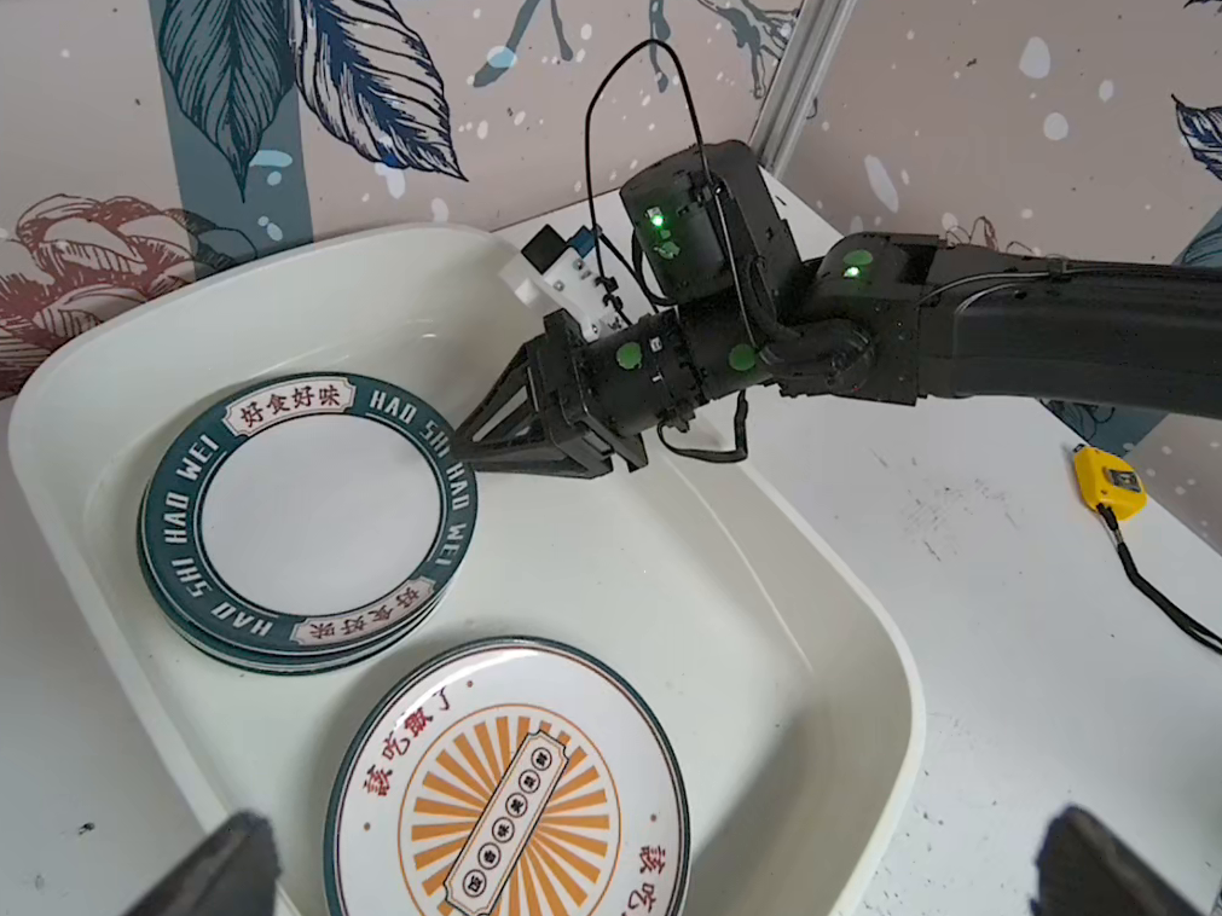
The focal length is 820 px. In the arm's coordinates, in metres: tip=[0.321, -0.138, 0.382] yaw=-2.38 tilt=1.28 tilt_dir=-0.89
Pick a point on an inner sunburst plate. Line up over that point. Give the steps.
Inner sunburst plate: pixel (509, 823)
Going straight down, the gripper lands: below the image
Error right in the image ≈ 0.015 m
Error up in the image ≈ 0.122 m
Image right, in the arm's axes = (cos(yaw), sin(yaw)) = (cos(-2.38), sin(-2.38)) = (-0.724, -0.690)
Image up, in the arm's axes = (-sin(yaw), cos(yaw)) = (0.690, -0.724)
Move = error right × image right + error up × image up = 0.015 × (-0.724, -0.690) + 0.122 × (0.690, -0.724) = (0.073, -0.099) m
Goal = tip + move = (0.321, -0.138) + (0.073, -0.099) = (0.394, -0.237) m
Distance to move = √(0.073² + (-0.099)²) = 0.123 m
Lined up before the move (within 0.02 m)? 0.123 ≥ 0.02, so no
